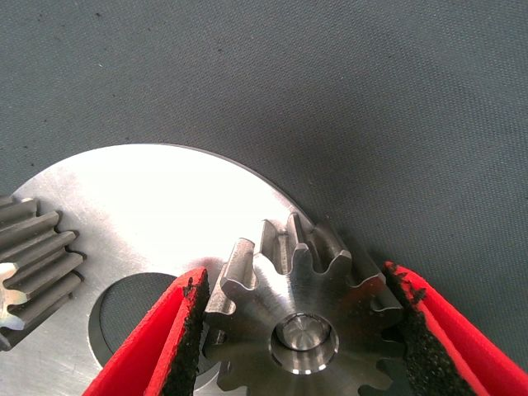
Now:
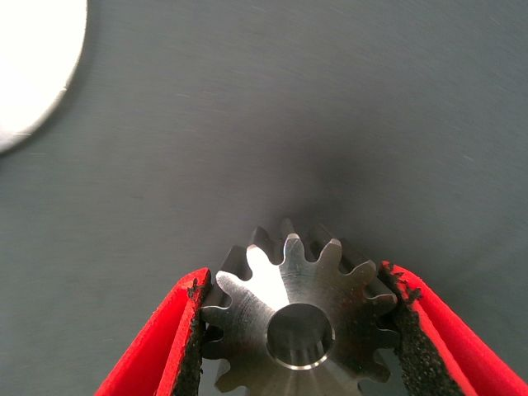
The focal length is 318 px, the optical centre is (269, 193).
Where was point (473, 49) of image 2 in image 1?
out of view
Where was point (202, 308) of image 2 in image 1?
on the gripper
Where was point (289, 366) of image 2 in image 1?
moved
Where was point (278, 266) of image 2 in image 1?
moved
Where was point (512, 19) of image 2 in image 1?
out of view
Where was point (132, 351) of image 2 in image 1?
on the gripper
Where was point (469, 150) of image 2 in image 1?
out of view
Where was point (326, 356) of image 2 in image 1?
moved
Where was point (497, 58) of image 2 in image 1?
out of view
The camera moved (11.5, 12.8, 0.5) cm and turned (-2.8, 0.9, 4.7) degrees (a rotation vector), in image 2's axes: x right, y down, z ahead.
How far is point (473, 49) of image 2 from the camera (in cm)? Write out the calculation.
In image 1: out of view, so can't triangulate
Depth ~ 14.7 cm
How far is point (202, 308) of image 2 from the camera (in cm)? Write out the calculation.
In image 1: it moves with the camera, so can't triangulate
Depth ~ 7.7 cm
